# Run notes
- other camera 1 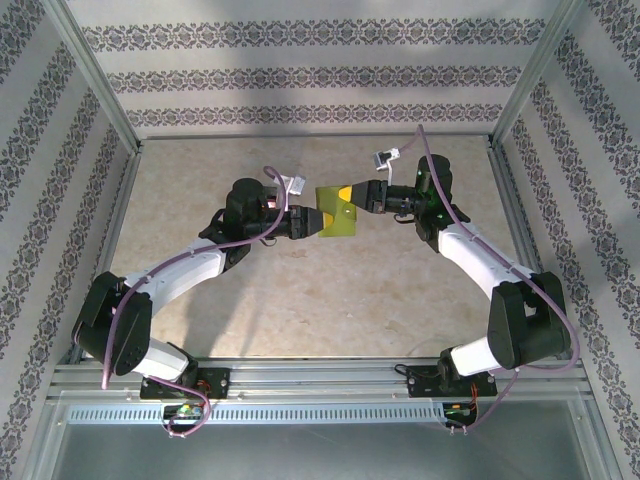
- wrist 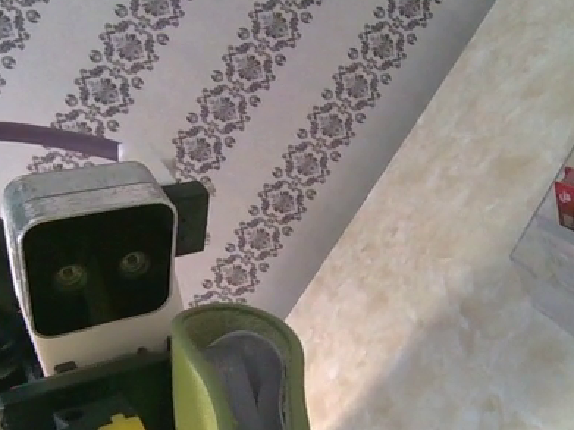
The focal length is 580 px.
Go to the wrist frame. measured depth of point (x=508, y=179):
533 mm
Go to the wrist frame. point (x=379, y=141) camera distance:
809 mm
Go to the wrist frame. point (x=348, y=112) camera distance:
790 mm
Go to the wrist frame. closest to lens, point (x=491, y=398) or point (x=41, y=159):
Point (x=491, y=398)
